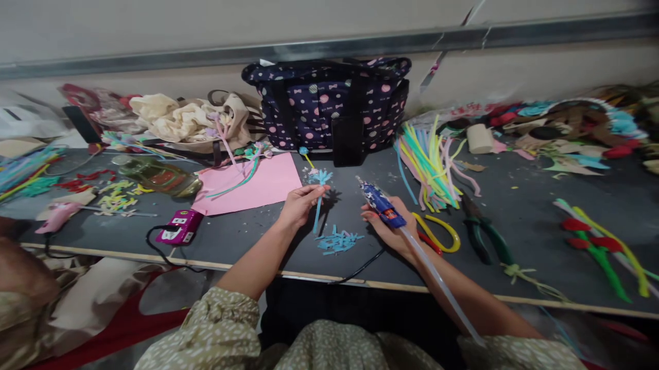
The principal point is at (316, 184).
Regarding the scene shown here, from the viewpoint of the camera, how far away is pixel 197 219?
1.335 ft

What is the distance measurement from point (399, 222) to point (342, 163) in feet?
0.90

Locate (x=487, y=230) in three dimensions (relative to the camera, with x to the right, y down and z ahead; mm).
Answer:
(347, 123, 330)

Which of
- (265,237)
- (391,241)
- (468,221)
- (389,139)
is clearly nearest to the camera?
(391,241)

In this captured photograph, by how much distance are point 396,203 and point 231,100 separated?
0.53 metres

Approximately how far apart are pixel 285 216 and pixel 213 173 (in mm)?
347

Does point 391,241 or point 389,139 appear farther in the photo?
point 389,139

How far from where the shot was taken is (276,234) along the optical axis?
30.4 centimetres

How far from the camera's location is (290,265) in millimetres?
334

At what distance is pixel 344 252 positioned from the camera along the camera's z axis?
0.33 m

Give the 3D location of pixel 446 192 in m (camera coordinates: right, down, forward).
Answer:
(0.281, 0.023, 0.352)

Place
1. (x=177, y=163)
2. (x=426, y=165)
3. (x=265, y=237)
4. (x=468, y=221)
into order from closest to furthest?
1. (x=265, y=237)
2. (x=468, y=221)
3. (x=426, y=165)
4. (x=177, y=163)

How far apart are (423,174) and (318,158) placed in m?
0.28

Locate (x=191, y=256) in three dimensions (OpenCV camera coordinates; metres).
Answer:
(-0.280, 0.213, 0.365)

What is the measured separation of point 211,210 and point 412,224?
17.75 inches

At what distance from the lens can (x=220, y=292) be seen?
273 mm

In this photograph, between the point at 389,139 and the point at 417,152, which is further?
the point at 389,139

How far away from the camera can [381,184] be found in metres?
0.42

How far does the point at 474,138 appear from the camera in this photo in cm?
46.3

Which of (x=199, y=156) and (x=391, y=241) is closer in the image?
(x=391, y=241)

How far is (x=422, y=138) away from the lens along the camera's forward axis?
0.48 meters

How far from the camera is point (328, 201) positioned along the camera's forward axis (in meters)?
0.41

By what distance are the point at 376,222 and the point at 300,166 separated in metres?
0.30
